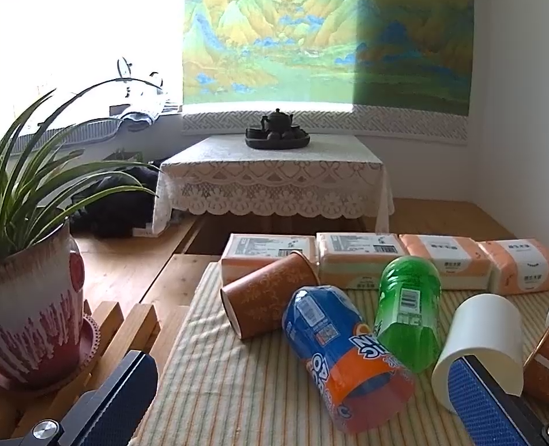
Q: Give me the range from the camera to the orange patterned cup near column 264, row 295.
(1) 15.8 centimeters (2) 7.7 centimeters (3) 3.8 centimeters (4) 32.3 centimeters
A: (4)
Q: Give me the range from the camera to the green cup near column 409, row 312.
(1) 14.3 centimeters (2) 54.9 centimeters (3) 28.0 centimeters (4) 7.3 centimeters
A: (3)
Q: Give me the range from the camera to the potted plant near column 14, row 306.
(1) 48.7 centimeters (2) 10.3 centimeters (3) 22.4 centimeters
A: (3)
Q: Give me the range from the camera to the teapot near column 276, row 127.
(1) 129.7 centimeters (2) 194.4 centimeters
A: (1)
Q: Give me the range from the camera to the spot at column 327, row 182.
(1) 108.1 centimeters (2) 190.8 centimeters
A: (1)
